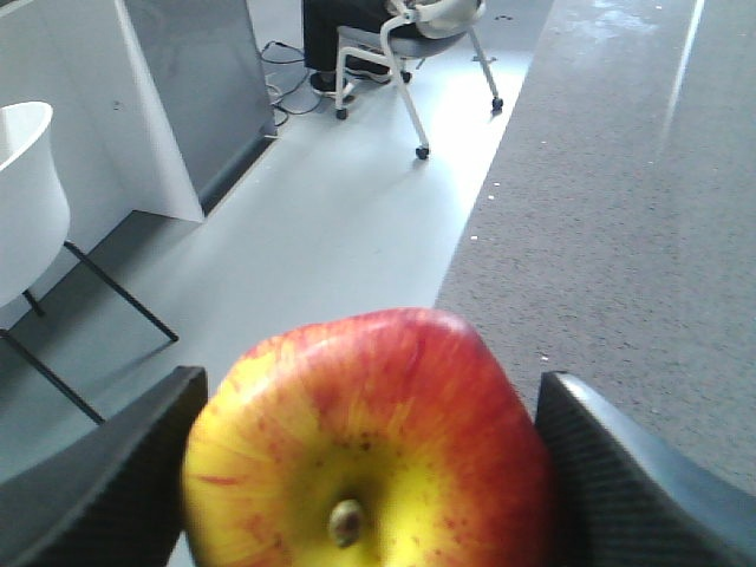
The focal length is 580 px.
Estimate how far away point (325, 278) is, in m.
1.954
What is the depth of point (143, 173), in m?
2.145
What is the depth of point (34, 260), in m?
1.316
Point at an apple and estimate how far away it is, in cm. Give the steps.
Pixel: (366, 440)
Edge pixels: (189, 437), (539, 437)
Span in the image = 539 - 189 = 350 px
Real span ≈ 6.0 cm
Distance = focal length * real span / span in the image = 580 * 6.0 / 350 = 9.9 cm
